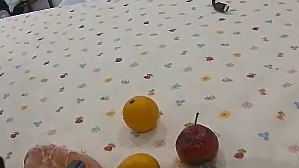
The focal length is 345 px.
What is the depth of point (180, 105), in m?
0.26
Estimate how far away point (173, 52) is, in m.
0.33
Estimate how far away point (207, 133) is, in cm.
20.3
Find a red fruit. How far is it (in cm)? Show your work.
Location: (196, 145)
Opposite edges: (179, 157), (212, 131)
Size in the image = sqrt((212 - 179)**2 + (157 - 131)**2) = 42 px
Actual size ~ 2.6 cm
Distance from the camera = focal length * actual size / size in the image = 345 * 2.6 / 42 = 21.4 cm
